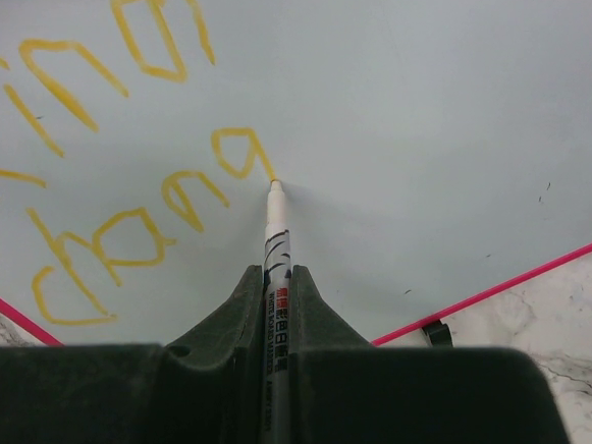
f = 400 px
Prompt: Quick one: pixel [259, 151] or pixel [571, 357], which is farther out from the camera?
Response: pixel [571, 357]

Prompt: Depth reading at pixel [584, 333]? Use millimeters.
Response: 259 mm

Prompt: What's the distance from my viewpoint to pixel [542, 352]? Use millimeters.
Response: 263 mm

